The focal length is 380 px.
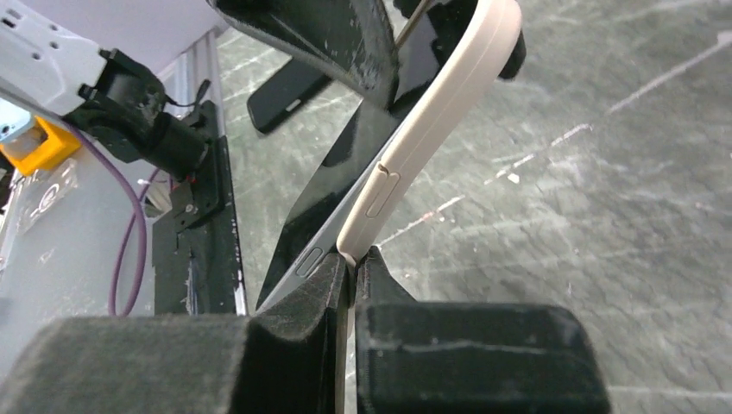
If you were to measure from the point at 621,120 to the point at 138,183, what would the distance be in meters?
0.57

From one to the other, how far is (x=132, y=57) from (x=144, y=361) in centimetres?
76.9

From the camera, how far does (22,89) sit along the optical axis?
0.32m

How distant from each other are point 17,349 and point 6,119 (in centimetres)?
42.4

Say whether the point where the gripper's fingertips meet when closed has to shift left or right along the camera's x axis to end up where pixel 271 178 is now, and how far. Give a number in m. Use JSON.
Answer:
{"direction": "left", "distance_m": 0.103}

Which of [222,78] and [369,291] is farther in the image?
[222,78]

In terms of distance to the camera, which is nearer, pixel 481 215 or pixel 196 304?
pixel 481 215

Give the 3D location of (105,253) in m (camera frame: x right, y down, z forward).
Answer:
(-0.358, 0.064, 0.497)

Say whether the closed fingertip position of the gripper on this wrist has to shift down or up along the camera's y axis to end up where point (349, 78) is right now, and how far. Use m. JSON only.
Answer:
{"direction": "up", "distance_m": 0.060}

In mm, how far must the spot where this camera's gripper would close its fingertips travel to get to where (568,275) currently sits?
152

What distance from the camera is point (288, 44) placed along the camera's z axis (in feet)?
0.42

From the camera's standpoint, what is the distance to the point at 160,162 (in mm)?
429

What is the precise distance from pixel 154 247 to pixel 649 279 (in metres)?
0.48

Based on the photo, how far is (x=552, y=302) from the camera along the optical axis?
0.23 metres

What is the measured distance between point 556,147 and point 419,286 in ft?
0.46

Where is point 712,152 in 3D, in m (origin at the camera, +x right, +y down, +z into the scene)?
(0.203, -0.032, 0.221)

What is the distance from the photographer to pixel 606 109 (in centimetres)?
26.2

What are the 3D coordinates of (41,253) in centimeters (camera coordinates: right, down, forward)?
(-53.0, 7.7, 59.3)

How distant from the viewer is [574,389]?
0.03 metres

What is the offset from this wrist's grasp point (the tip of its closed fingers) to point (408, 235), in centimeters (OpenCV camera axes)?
(3.4, 0.5, 14.5)

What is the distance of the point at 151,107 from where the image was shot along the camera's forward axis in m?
0.39

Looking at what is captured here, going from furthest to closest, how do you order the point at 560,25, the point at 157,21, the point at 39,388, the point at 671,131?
the point at 157,21
the point at 560,25
the point at 671,131
the point at 39,388

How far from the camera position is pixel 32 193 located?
71.8 cm

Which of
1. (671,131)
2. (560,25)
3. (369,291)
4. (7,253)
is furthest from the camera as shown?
(7,253)

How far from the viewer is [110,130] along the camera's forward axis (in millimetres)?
365

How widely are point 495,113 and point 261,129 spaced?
0.27 metres

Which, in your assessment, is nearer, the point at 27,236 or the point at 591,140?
the point at 591,140
